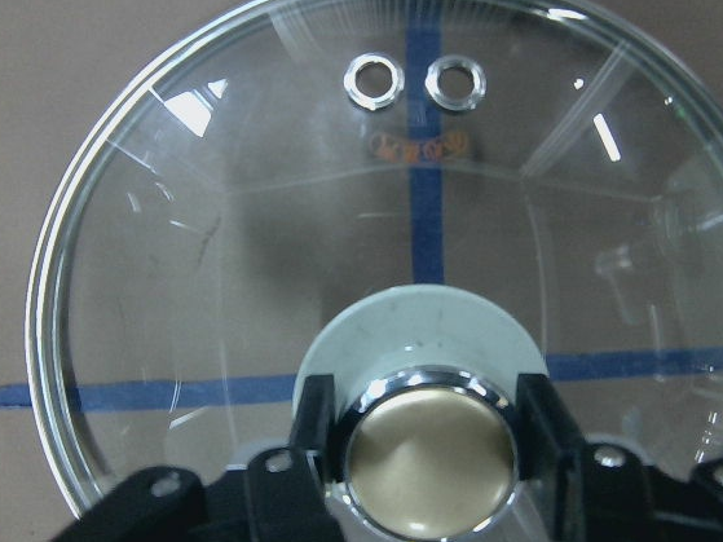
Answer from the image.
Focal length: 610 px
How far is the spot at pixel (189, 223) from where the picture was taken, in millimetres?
Estimated at 194 mm.
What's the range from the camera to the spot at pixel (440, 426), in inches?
About 5.3 in from the camera.
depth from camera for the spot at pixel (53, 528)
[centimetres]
Roughly 22.5 cm.
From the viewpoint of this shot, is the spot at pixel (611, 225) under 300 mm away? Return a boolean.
True
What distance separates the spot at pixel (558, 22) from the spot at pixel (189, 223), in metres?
Just about 0.128 m.
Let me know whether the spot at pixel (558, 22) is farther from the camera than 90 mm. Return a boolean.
True
